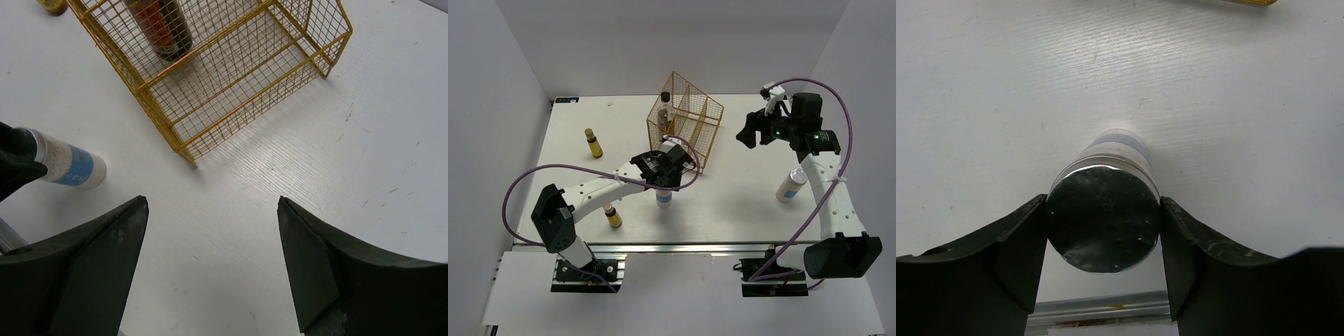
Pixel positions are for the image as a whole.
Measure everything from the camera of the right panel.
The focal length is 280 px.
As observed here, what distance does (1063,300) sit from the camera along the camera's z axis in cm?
32.5

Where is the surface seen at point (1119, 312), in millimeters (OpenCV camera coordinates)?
(6, 167, 322)

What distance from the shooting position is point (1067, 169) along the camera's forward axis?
0.134 meters

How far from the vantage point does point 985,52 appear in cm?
25.8

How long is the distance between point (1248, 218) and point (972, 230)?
11.82 inches

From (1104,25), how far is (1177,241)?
0.213 metres

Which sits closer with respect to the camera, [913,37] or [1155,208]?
[1155,208]

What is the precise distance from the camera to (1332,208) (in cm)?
27.0

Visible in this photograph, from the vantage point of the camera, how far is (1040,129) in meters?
0.273

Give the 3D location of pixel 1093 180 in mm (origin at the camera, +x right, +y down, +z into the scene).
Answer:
(-10, 4, 123)

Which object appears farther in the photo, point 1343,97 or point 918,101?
point 918,101

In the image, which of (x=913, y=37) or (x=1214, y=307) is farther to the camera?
(x=913, y=37)

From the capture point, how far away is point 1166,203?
0.130 metres

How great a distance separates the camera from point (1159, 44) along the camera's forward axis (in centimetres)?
24.5

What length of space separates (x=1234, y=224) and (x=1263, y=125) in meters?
0.103

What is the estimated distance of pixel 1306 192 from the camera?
0.268 m
